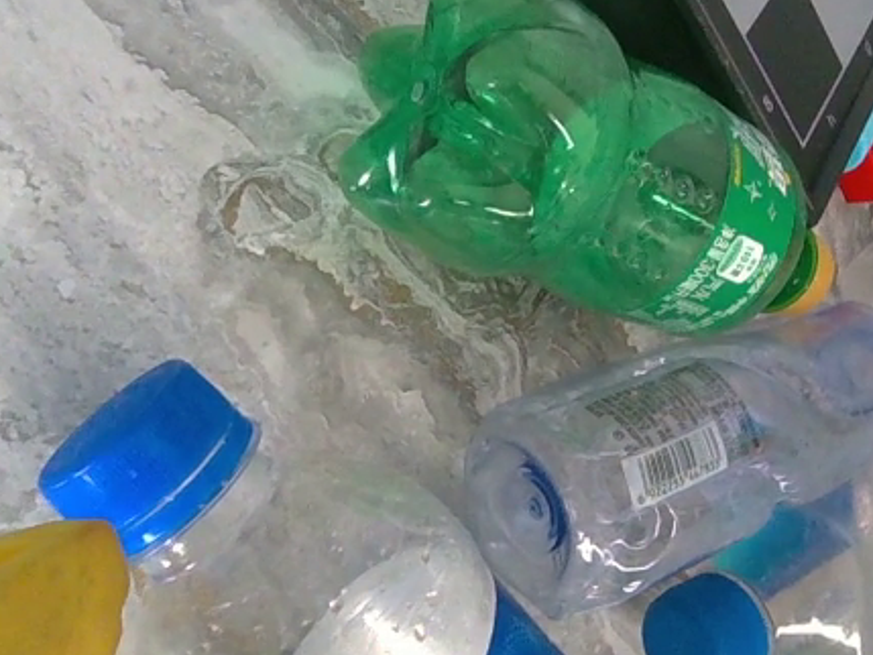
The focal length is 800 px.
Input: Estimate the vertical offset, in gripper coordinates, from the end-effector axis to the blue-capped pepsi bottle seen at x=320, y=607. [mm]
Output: 35 mm down
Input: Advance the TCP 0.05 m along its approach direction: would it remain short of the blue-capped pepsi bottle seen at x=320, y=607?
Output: Nope
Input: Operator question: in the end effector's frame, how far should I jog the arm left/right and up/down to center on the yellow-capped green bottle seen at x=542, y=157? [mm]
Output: 4 mm to the right / 25 mm up
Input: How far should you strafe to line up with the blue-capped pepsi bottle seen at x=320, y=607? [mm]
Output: 32 mm to the left
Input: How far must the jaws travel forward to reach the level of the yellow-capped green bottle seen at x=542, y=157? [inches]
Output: Around 2.9 in
